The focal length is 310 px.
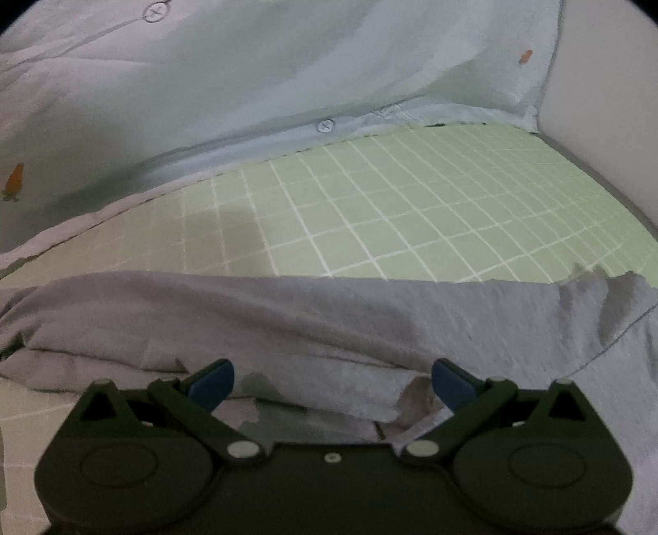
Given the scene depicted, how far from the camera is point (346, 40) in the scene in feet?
0.901

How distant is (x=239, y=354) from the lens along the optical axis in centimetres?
18.3

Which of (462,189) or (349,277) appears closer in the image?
(349,277)

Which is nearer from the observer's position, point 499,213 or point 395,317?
point 395,317

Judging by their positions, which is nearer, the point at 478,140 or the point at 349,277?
the point at 349,277

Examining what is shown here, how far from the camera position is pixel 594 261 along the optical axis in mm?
265

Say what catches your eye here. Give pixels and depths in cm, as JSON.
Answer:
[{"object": "pale quilt", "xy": [246, 82], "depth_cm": 26.8}]

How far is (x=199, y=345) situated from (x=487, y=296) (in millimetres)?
219

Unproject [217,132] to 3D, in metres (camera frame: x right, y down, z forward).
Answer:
(-0.136, -0.176, 0.296)

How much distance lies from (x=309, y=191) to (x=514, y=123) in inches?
20.53

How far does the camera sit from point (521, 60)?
14.84 inches

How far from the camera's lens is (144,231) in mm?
274

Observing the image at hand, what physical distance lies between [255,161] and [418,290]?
258 millimetres

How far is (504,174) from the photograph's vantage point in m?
0.370

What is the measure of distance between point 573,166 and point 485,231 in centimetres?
41.5

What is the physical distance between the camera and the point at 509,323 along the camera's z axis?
211 mm

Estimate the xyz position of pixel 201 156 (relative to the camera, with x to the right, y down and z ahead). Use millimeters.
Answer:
(-158, -152, 308)

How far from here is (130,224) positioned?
28.3cm
